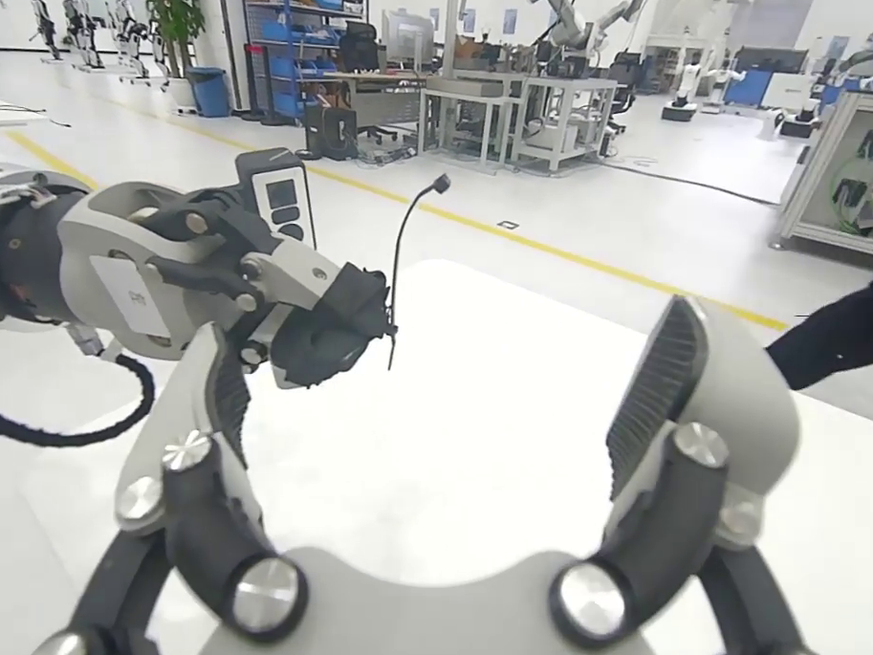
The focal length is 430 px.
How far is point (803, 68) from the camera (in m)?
5.002
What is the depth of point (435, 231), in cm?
265.5
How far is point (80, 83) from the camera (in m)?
5.247
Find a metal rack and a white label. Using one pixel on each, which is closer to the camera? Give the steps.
Metal rack: pixel (283, 66), depth: about 469.7 cm
White label: pixel (121, 280), depth: about 16.6 cm
Depths: 16.6 < 469.7
Closer to the camera: white label
